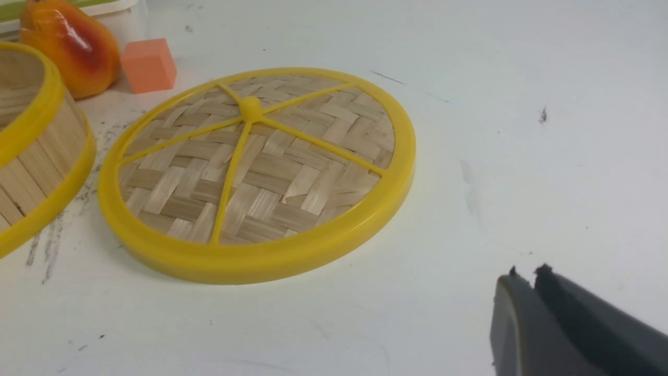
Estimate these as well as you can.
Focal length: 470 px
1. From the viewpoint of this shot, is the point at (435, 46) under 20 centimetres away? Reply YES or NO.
NO
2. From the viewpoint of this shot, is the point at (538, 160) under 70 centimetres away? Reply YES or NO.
YES
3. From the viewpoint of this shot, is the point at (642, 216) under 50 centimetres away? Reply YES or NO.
YES
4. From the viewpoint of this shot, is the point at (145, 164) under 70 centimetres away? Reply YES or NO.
YES
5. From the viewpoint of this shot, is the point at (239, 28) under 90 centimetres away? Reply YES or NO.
YES
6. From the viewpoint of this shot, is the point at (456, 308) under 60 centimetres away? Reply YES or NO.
YES
